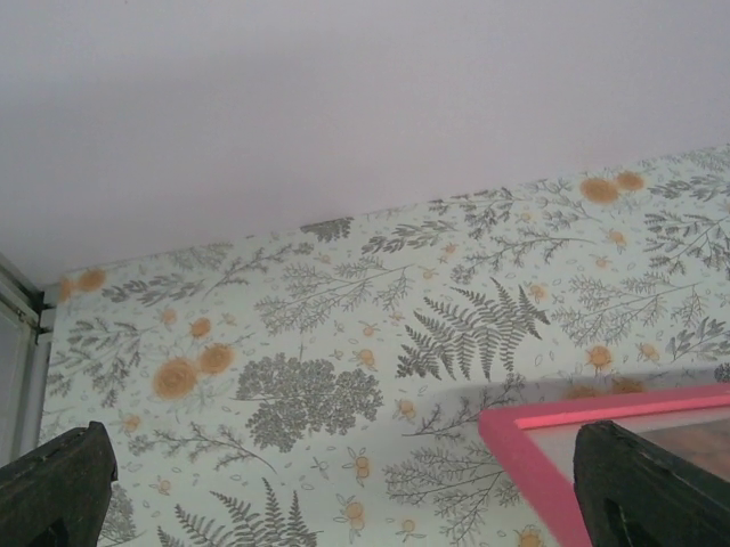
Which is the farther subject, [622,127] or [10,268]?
[622,127]

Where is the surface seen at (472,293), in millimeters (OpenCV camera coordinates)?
(105, 20, 497)

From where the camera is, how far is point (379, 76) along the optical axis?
419mm

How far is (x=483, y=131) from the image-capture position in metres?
0.50

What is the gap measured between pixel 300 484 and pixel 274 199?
274 millimetres

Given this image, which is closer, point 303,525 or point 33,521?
point 33,521

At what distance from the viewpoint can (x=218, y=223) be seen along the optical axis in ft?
1.69

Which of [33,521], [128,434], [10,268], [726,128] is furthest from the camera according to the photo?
[726,128]

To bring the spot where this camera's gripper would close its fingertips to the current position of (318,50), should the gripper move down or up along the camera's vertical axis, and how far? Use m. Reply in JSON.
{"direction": "up", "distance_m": 0.209}

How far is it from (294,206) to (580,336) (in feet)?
1.01

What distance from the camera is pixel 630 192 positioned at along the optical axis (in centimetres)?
57.3

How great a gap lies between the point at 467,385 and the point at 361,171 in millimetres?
233

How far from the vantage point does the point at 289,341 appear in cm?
46.7

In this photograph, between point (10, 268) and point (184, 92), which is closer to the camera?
point (184, 92)

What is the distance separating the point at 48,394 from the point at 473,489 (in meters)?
0.39

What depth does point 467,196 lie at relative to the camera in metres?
0.57

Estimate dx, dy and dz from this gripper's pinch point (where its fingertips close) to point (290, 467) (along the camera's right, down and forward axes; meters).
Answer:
(-0.057, 0.126, 0.307)

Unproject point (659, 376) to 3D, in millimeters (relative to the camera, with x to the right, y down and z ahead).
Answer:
(257, 90, 448)

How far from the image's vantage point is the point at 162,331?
1.553ft

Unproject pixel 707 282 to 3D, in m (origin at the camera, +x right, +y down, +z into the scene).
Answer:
(0.335, 0.008, 0.504)

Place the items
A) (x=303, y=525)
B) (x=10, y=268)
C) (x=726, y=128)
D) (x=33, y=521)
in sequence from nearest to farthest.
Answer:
(x=33, y=521), (x=303, y=525), (x=10, y=268), (x=726, y=128)

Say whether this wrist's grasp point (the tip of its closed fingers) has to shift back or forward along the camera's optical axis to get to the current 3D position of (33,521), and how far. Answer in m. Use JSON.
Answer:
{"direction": "back", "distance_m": 0.026}

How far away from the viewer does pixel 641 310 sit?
48.6 centimetres

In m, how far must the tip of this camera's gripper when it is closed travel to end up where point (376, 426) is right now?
0.34

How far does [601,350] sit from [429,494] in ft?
0.68

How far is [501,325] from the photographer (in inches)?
18.79

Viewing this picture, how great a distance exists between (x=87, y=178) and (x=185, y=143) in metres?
0.10
